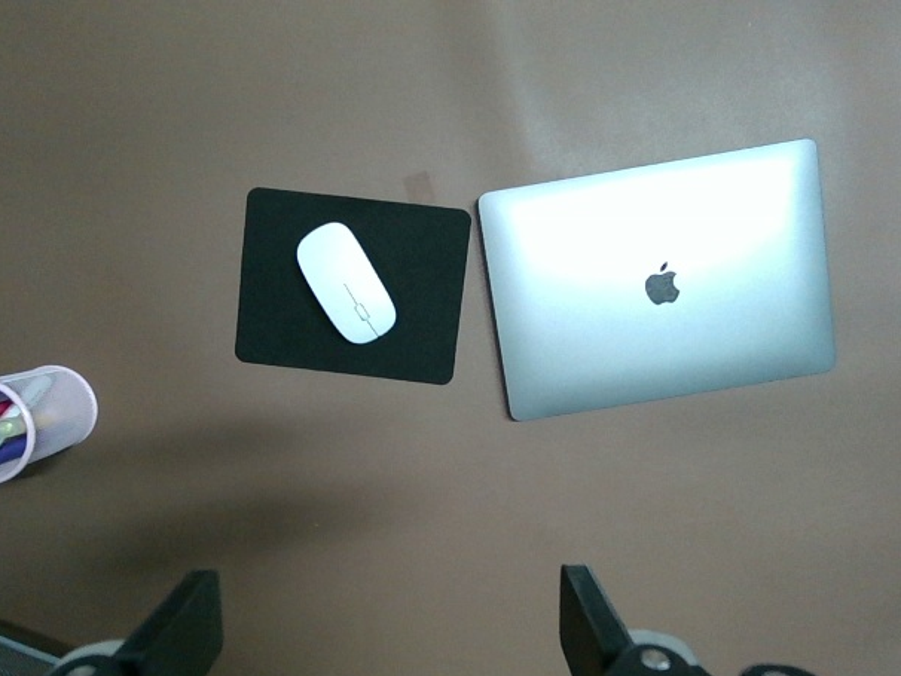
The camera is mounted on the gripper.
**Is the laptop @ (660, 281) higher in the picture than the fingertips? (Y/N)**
Y

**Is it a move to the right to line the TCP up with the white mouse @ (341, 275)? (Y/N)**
N

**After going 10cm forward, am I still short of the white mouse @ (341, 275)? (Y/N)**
Y

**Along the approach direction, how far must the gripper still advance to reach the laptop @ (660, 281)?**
36.4cm

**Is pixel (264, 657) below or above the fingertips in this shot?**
below

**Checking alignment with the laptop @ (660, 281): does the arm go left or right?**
right

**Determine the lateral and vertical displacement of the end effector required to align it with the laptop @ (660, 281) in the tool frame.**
right 21.8cm, then up 10.4cm

